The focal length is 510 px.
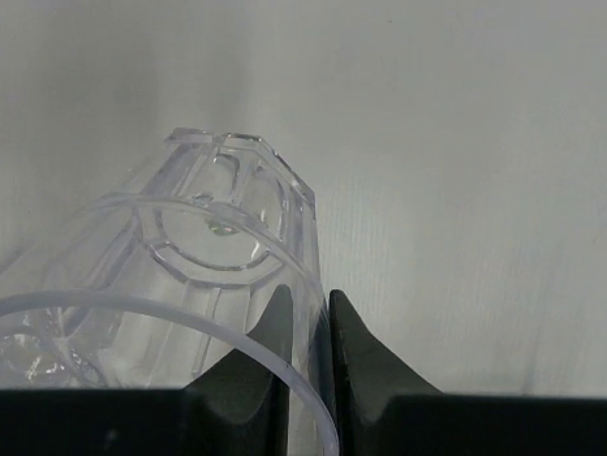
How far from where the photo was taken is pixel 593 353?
38.4 cm

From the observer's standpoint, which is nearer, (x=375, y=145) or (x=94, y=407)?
(x=94, y=407)

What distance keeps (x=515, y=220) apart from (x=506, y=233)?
0.011 m

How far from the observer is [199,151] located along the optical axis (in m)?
0.279

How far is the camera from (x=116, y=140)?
0.267 metres

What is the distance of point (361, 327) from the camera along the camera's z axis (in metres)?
0.111

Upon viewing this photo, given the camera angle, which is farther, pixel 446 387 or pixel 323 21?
pixel 446 387

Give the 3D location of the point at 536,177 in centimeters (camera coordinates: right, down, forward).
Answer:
(15.6, -3.4, 33.7)

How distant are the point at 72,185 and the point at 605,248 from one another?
35.7 cm

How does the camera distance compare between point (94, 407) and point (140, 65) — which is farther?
point (140, 65)

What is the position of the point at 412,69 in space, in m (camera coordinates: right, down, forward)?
(0.064, -0.093, 0.300)

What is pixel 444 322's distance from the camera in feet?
1.122

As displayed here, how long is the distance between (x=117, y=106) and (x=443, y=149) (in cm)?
18.9

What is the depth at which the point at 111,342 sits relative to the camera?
0.214 m

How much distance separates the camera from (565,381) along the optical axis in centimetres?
38.3

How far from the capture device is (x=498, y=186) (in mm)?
331

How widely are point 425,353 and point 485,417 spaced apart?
32.6 centimetres
